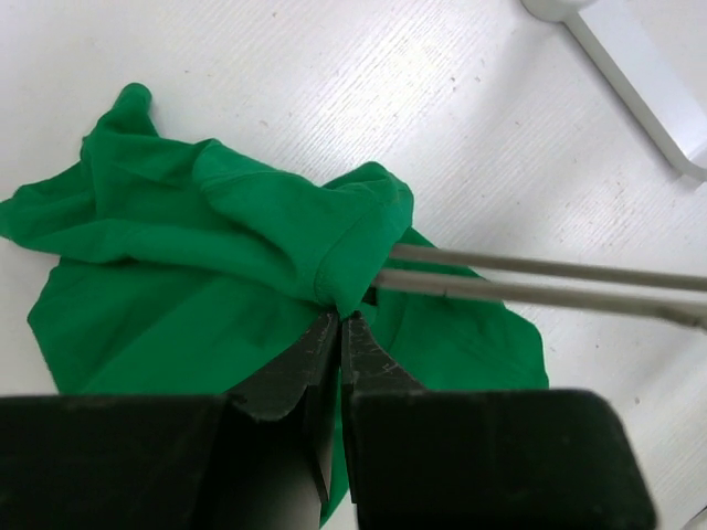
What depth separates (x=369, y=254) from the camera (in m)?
0.152

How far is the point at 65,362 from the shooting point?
0.275 meters

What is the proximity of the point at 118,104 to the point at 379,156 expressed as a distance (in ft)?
0.612

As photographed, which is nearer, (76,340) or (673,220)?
(76,340)

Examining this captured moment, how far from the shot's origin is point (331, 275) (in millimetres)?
145

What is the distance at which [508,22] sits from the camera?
0.320m

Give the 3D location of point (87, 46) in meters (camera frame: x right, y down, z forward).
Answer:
(-0.194, -0.162, 0.309)

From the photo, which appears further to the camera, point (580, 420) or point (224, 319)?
point (224, 319)

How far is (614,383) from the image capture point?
0.357 metres

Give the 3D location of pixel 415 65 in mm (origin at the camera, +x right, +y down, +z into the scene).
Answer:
(44, -154, 321)

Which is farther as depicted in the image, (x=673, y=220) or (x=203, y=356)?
(x=673, y=220)

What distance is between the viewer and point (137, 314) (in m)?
0.271

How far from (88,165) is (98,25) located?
0.360 feet

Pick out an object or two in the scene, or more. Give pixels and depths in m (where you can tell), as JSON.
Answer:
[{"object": "hanger", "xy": [530, 279]}, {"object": "t-shirt", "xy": [222, 244], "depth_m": 0.235}]

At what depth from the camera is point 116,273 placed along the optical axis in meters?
0.275

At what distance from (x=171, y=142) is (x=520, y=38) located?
26.4 cm

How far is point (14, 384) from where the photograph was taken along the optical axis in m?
0.334

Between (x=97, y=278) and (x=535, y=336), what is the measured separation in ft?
0.979
